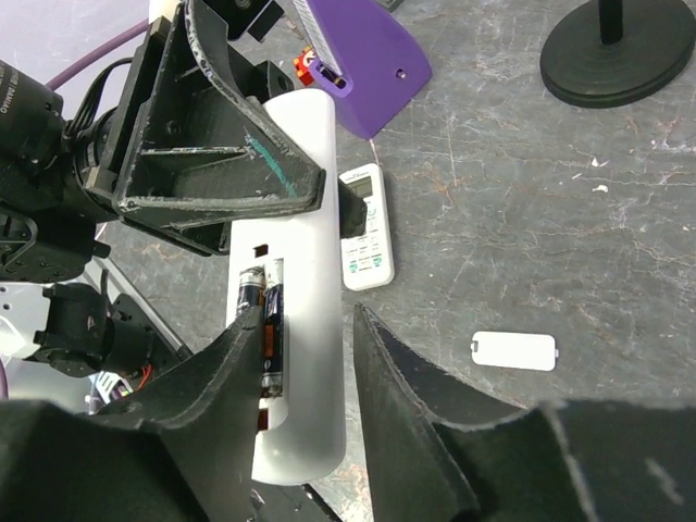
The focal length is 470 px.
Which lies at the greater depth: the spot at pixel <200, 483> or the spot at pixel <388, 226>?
The spot at pixel <388, 226>
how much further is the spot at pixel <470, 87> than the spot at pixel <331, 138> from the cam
Roughly 0.320 m
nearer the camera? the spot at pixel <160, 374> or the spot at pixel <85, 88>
The spot at pixel <160, 374>
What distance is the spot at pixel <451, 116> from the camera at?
Roughly 0.492 m
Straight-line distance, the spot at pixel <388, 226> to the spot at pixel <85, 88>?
Roughly 0.510 m
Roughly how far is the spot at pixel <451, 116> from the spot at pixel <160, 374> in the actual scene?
Roughly 0.436 m
